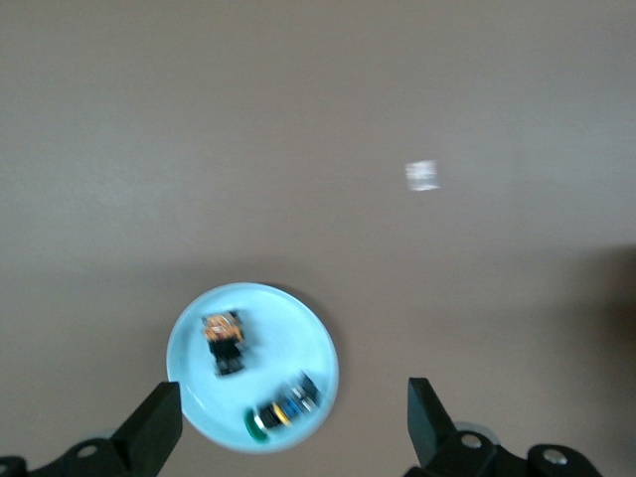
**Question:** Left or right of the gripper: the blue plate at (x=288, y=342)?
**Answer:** My answer: left.

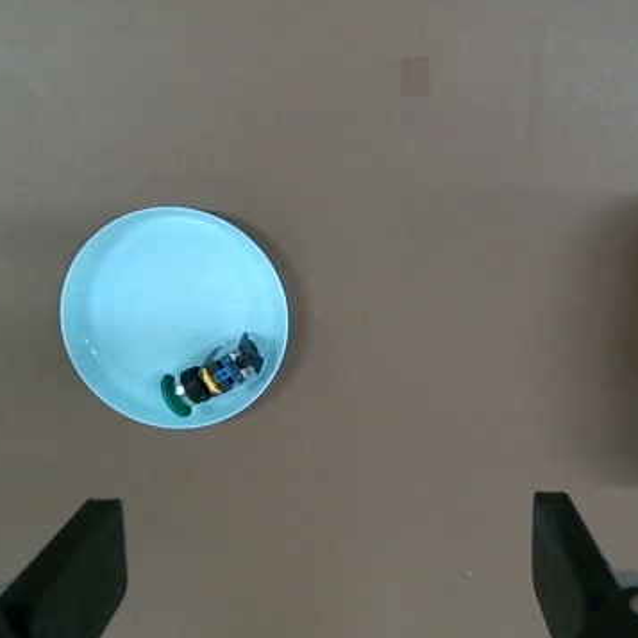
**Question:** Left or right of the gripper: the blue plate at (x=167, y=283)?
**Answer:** My answer: left.

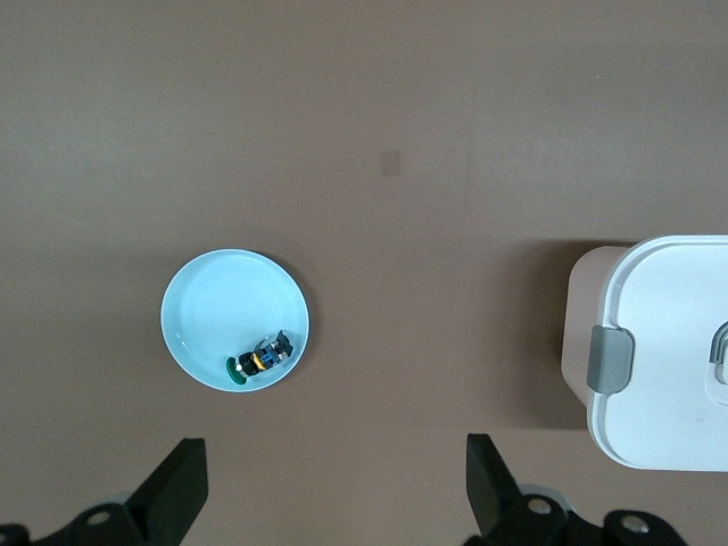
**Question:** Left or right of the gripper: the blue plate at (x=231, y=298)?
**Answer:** My answer: left.

